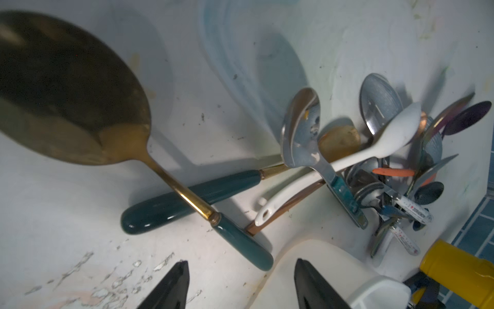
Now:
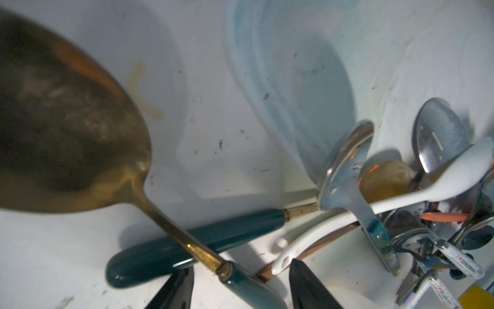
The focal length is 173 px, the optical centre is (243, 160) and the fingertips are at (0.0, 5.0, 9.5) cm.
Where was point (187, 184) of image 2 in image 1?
[180, 151]
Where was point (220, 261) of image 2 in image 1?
[211, 210]
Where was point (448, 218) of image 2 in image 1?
[396, 172]
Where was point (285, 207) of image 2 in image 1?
[260, 168]
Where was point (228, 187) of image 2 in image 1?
[212, 153]
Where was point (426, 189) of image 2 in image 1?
[372, 146]
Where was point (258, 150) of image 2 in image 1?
[234, 121]
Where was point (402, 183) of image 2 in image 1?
[355, 145]
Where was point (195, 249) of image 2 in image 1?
[190, 201]
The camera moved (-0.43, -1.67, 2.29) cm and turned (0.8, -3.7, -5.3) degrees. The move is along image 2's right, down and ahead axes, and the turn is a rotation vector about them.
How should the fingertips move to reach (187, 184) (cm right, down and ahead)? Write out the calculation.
Same point in image 1: (180, 151)
Lens distortion: small
Without the rotation = (180, 151) rotated by (-0.8, 3.7, 5.3) degrees = (193, 148)
Parallax in y = 148 - 184 = -36 px
Pixels from centre = 148 - 160 = -12 px
Depth = (focal length * move down - pixels from centre * move ahead) / parallax = (173 * (-1.67) - (-12) * 2.29) / (-36) = (-288.91 - (-27.48)) / (-36) = -261.43 / (-36) = 7.3 cm
Right of the camera = (x - centre x) * depth / focal length = (187 - 243) * 7.3 / 173 = -2.4 cm
Down from the camera = (y - centre y) * depth / focal length = (184 - 160) * 7.3 / 173 = 1.0 cm
From the fingertips = (right, down, depth) - fingertips = (-2.4, 1.0, 7.3) - (0.0, 5.0, 9.5) = (-2.4, -4.0, -2.2) cm
Would the fingertips close on that exact spot? no
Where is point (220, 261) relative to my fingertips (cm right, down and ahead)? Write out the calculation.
Same point in image 1: (211, 210)
Lens distortion: small
Without the rotation = (211, 210) rotated by (-0.8, 3.7, 5.3) degrees = (218, 209)
Parallax in y = 209 - 261 = -52 px
Pixels from centre = 209 - 160 = 49 px
Depth = (focal length * move down - pixels from centre * move ahead) / parallax = (173 * (-1.67) - 49 * 2.29) / (-52) = (-288.91 - 112.21) / (-52) = -401.12 / (-52) = 7.7 cm
Right of the camera ≈ -1.0 cm
Down from the camera ≈ 4.2 cm
From the fingertips = (right, down, depth) - fingertips = (-1.0, 4.2, 7.7) - (0.0, 5.0, 9.5) = (-1.0, -0.8, -1.8) cm
Would the fingertips close on that exact spot? maybe
